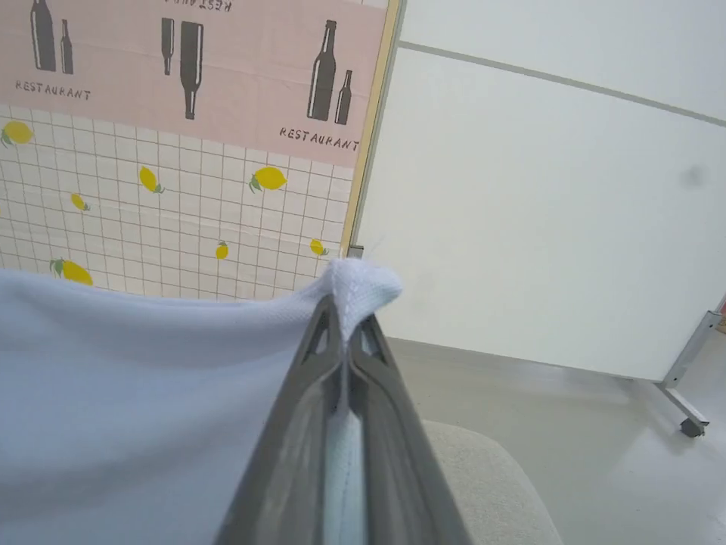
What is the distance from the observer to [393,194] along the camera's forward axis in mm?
1015

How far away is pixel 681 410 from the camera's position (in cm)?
129.8

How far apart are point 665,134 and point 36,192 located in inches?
61.43

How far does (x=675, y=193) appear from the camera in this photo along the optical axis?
40.91 inches

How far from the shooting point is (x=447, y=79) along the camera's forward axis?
0.905 m

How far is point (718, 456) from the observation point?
116.8 centimetres

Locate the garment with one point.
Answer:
(364, 287)

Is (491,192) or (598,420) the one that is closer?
(491,192)

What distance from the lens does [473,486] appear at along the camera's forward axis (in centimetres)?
45.6

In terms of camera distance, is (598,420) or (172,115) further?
(598,420)

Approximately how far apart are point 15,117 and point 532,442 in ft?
5.053

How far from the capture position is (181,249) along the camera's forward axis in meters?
0.889

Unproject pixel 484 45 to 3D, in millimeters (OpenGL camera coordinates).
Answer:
(280, 524, -878)

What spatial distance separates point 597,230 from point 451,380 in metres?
0.605

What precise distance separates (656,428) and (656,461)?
161mm

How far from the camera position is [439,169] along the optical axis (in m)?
0.992

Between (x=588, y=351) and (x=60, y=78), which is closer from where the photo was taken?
(x=60, y=78)

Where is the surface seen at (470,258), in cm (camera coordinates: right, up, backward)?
(30.4, 3.9, -109.8)
